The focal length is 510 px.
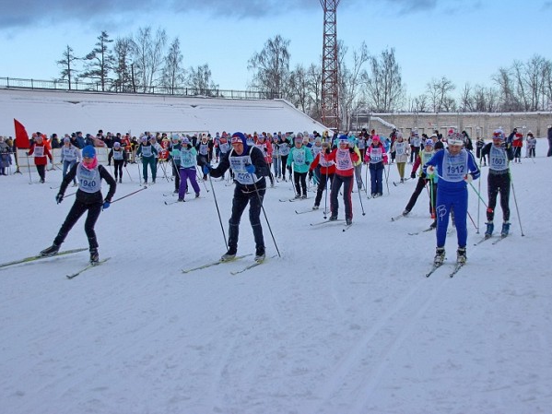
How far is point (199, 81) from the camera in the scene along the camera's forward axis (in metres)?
70.3

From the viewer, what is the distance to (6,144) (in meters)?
24.4

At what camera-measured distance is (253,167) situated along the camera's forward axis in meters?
7.80

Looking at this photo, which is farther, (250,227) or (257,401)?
(250,227)

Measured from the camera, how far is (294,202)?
49.1ft

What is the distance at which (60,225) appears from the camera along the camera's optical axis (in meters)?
11.4

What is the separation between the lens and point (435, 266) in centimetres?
726

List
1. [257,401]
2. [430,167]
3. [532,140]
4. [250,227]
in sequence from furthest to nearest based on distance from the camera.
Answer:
1. [532,140]
2. [250,227]
3. [430,167]
4. [257,401]

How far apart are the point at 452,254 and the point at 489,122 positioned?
6114 cm

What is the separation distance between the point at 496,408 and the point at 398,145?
16.3m

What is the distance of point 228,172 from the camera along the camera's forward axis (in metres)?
24.0

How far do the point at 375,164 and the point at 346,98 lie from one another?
54853 millimetres

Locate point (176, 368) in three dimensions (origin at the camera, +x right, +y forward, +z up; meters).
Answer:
(-0.83, 4.27, -1.35)

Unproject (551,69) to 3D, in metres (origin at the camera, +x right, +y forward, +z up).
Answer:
(42.68, 78.88, 21.27)

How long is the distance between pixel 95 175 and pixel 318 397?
569 centimetres

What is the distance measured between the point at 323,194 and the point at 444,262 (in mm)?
9232

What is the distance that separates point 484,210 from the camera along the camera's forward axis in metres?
12.4

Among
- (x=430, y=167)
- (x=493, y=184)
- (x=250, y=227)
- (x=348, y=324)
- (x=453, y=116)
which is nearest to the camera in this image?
(x=348, y=324)

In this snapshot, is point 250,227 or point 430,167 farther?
point 250,227

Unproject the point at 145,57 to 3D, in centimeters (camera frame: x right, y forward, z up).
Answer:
(-1550, 6068, 1769)

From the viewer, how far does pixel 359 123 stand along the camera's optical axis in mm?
61740

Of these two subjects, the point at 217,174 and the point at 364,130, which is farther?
the point at 364,130

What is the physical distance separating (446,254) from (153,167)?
14326 mm
